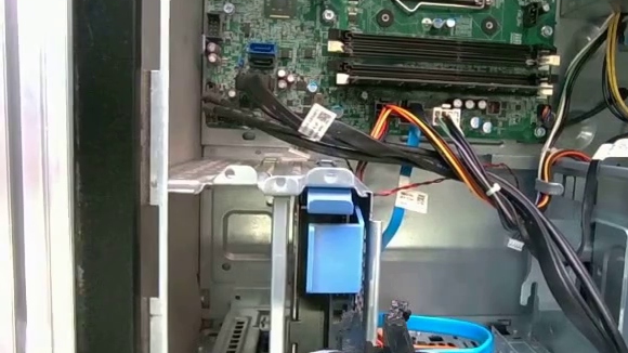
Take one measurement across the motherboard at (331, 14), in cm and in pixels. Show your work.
Actual size ≈ 24.3 cm
Opposite edges: (206, 11), (555, 20)
Size in the image = √((555 - 206)² + (20 - 11)²) = 349 px
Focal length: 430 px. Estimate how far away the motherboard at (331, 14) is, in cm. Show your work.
Depth = focal length × actual size / size in the image = 430 × 24.3 / 349 = 29.9 cm
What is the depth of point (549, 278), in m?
0.22
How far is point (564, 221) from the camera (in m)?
0.27
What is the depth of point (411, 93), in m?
0.29
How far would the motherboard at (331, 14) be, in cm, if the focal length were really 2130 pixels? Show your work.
Depth = focal length × actual size / size in the image = 2130 × 24.3 / 349 = 148.3 cm
